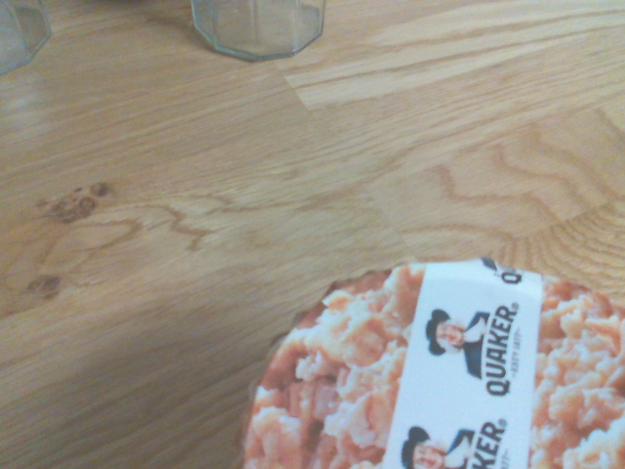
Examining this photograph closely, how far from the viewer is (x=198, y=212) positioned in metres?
0.265

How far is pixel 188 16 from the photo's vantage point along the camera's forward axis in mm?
355

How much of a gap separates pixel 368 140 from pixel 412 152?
0.023 meters

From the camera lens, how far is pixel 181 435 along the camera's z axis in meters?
0.206

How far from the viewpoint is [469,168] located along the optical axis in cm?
29.5

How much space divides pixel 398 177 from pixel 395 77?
0.076m

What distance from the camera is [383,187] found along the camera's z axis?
283 millimetres

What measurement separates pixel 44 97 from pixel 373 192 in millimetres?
173

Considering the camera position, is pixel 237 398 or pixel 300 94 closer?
pixel 237 398

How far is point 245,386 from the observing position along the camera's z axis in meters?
0.218

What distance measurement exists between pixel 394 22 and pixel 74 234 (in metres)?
0.230

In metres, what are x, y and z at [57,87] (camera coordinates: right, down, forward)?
(-0.131, -0.076, 0.307)

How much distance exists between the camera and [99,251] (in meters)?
0.247

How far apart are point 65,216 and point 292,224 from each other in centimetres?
9.8

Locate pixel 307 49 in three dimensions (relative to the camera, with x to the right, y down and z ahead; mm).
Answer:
(-3, -108, 344)

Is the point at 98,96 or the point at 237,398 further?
the point at 98,96

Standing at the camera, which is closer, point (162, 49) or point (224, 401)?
point (224, 401)

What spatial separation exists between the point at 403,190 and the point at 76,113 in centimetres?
16.6

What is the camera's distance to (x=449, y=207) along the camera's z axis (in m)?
0.279

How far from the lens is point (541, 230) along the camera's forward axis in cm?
27.5

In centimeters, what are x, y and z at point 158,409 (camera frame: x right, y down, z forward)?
(-5.4, 6.2, 21.1)
